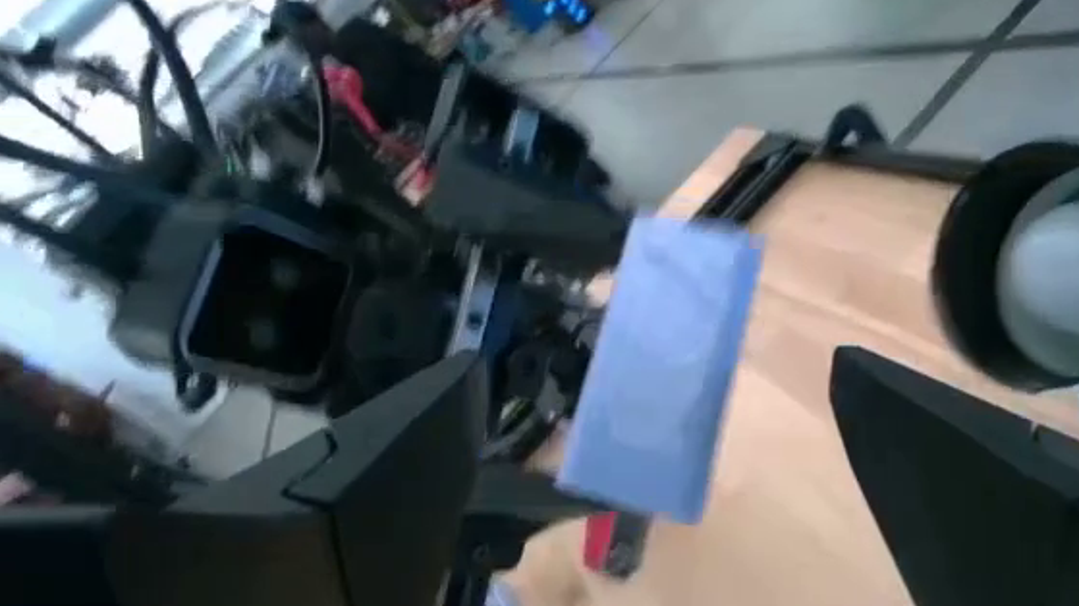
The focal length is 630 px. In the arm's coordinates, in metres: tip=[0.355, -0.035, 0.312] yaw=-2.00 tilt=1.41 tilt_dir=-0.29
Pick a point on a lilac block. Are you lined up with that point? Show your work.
Lilac block: at (668, 367)
Where the gripper would land if lowered vertically: (723, 430)
Gap right in the image ≈ -0.003 m
Gap up in the image ≈ 0.012 m
Image right, in the arm's axes = (cos(yaw), sin(yaw)) = (cos(-2.00), sin(-2.00)) = (-0.416, -0.909)
Image up, in the arm's axes = (-sin(yaw), cos(yaw)) = (0.909, -0.416)
Move = gap right × image right + gap up × image up = -0.003 × (-0.416, -0.909) + 0.012 × (0.909, -0.416) = (0.012, -0.002) m
Target = tip + move = (0.355, -0.035) + (0.012, -0.002) = (0.367, -0.037) m
Length of the move = √(0.012² + (-0.002)²) = 0.012 m
Lined up (within 0.02 m)? 0.012 < 0.02, so yes
